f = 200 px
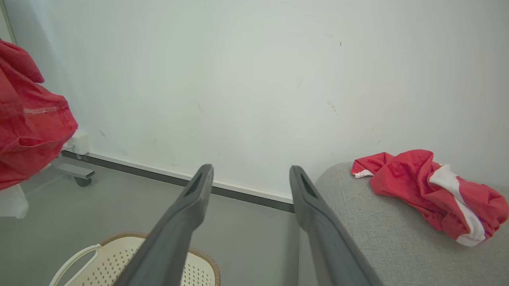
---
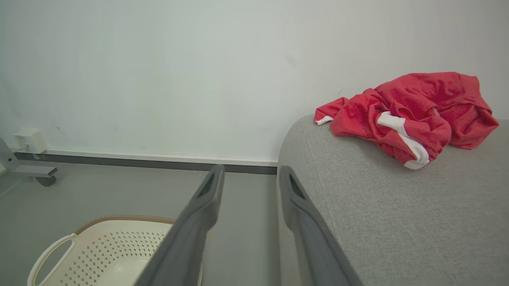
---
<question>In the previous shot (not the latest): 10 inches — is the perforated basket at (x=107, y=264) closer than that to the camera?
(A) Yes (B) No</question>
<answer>B</answer>
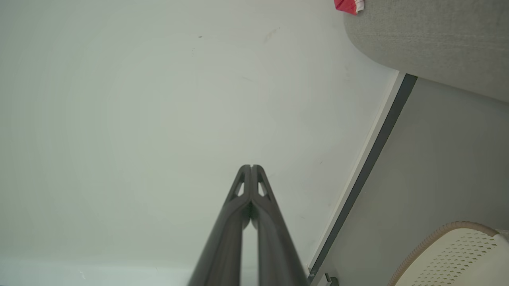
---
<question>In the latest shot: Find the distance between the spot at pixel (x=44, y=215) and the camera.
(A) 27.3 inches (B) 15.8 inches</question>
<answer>A</answer>
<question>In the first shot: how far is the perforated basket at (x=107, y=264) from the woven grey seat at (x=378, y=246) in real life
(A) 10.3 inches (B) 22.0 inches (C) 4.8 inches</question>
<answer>B</answer>
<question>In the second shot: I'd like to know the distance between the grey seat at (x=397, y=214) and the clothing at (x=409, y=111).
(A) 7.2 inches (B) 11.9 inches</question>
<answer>A</answer>
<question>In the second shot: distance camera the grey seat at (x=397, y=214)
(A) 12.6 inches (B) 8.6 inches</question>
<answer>B</answer>
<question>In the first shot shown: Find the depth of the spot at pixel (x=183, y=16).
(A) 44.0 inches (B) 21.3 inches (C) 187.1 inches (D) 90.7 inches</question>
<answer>B</answer>
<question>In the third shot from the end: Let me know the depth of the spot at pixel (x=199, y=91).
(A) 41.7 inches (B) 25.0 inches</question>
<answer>B</answer>
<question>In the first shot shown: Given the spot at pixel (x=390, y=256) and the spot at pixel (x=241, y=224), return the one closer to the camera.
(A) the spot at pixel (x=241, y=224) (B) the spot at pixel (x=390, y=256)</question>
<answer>B</answer>
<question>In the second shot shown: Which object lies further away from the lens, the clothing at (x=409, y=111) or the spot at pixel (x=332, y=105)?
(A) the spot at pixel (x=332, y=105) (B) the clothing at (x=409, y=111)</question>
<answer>A</answer>
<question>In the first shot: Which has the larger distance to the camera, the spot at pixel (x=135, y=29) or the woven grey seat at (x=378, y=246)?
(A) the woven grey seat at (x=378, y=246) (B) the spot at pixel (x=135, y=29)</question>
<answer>B</answer>
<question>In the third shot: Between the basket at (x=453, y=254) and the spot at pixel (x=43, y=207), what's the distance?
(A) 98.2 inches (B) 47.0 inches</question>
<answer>B</answer>
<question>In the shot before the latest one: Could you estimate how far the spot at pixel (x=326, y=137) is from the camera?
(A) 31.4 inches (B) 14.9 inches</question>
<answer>B</answer>
